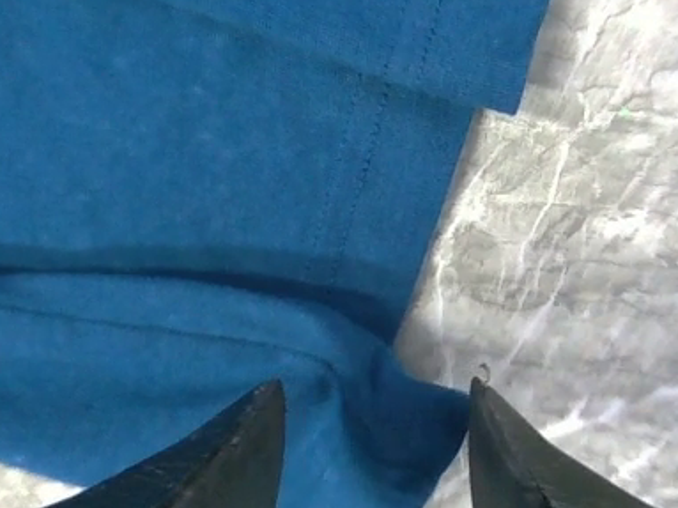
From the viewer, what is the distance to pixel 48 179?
0.575 feet

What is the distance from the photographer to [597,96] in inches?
5.63

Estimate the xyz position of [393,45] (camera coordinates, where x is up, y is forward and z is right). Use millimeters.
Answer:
(40, 138, 11)

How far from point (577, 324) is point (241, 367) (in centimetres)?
8.3

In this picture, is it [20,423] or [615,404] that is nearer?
[615,404]

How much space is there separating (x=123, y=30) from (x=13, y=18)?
1.01 inches

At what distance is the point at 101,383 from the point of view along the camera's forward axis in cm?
18.8

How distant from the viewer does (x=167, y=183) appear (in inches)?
6.62

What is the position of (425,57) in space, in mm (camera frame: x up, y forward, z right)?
(38, 137, 17)

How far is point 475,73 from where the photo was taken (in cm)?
13.6

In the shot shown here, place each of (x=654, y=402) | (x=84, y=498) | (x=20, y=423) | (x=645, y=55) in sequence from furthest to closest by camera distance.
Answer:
(x=20, y=423), (x=654, y=402), (x=645, y=55), (x=84, y=498)

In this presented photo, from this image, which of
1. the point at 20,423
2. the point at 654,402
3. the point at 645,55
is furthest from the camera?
the point at 20,423

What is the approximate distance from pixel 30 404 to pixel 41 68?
90 mm

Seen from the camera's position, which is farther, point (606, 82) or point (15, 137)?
point (15, 137)

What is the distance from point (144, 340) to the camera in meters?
0.179

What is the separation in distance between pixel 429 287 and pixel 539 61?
56 millimetres

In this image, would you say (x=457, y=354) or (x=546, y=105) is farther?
(x=457, y=354)

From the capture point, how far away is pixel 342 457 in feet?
0.573

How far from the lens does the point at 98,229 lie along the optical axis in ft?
0.579

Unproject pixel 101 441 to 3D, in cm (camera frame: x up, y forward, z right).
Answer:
(-5.1, 19.2, -6.5)

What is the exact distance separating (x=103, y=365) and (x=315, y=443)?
2.31 inches

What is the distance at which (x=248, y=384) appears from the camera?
0.583ft

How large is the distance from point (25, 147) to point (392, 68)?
9.2 cm
